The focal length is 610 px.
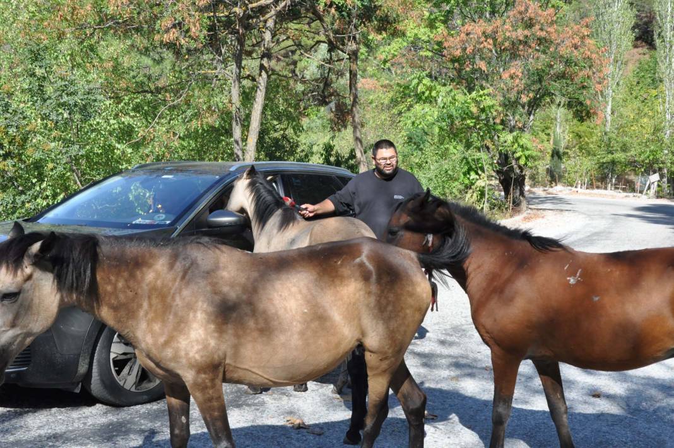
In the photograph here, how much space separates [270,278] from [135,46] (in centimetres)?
1707

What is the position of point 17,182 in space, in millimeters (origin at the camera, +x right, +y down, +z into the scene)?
(-5613, -720, 10625)

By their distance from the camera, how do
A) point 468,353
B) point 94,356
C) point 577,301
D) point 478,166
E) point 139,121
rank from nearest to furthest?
point 577,301
point 94,356
point 468,353
point 139,121
point 478,166

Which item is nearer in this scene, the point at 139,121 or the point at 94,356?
the point at 94,356

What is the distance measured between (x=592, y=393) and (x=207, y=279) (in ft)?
13.7

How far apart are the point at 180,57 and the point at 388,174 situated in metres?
15.3

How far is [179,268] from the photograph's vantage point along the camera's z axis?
3453 millimetres

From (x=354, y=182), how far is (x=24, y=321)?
3.26 meters

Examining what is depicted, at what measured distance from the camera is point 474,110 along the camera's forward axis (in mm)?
22906

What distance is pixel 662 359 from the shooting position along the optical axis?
395 cm

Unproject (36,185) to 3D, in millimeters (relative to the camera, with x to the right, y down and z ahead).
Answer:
(-5235, -672, 10555)

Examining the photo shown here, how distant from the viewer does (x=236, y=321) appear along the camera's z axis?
3.38 m

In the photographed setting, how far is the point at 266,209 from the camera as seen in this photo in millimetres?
5676

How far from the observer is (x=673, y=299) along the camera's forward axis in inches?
148

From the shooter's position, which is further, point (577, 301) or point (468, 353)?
point (468, 353)

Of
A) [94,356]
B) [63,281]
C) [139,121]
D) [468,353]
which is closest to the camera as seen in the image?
[63,281]

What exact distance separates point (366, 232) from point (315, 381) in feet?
6.16

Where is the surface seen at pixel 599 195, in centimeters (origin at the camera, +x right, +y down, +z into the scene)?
(1857, -201, 4284)

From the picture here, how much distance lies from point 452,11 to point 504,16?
2155mm

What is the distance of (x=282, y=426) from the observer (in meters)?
4.86

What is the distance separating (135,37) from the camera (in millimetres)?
17625

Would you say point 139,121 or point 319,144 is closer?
point 139,121

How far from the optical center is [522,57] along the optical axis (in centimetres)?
2348
